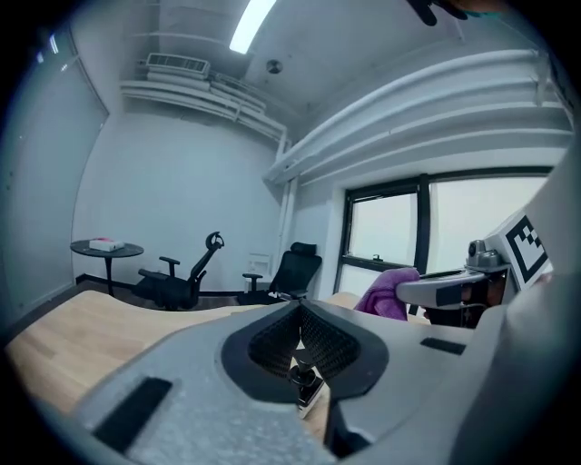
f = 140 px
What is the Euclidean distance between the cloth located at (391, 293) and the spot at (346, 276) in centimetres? about 156 cm
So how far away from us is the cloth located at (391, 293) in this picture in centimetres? about 14 cm
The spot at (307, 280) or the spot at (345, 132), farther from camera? the spot at (307, 280)
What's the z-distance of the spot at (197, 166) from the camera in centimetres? about 156 cm
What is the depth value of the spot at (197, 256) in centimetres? about 163 cm
